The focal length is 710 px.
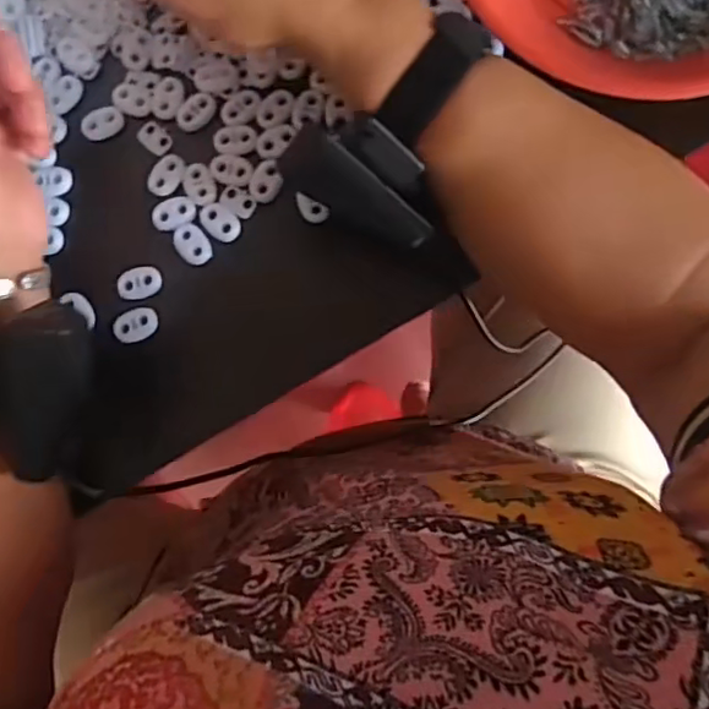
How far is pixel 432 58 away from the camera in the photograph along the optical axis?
28.6cm

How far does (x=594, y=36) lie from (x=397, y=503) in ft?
0.806

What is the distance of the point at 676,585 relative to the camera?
0.233m

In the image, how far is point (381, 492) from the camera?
1.085 feet

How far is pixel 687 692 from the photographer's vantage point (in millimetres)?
209

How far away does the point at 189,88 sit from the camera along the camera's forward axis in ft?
1.176

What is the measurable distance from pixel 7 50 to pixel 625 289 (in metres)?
0.279

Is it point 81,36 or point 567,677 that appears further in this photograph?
point 81,36

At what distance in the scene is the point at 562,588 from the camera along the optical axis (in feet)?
0.788

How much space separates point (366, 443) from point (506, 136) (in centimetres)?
22.2

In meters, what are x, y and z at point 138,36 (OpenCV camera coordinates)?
(-0.116, -0.170, 0.354)

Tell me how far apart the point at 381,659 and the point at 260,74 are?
27.6 cm

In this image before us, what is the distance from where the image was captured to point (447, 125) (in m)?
0.291

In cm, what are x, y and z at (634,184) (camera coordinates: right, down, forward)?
(11.1, -7.1, 29.4)

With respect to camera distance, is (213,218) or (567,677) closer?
(567,677)

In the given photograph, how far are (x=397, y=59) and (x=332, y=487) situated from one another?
208 mm

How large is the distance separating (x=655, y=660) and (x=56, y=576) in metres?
0.256

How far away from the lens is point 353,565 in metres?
0.270

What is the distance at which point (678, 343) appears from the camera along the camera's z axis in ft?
1.019

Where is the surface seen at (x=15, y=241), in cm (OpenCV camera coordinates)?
(-14.6, -4.9, 28.8)

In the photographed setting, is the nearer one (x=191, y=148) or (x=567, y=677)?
(x=567, y=677)
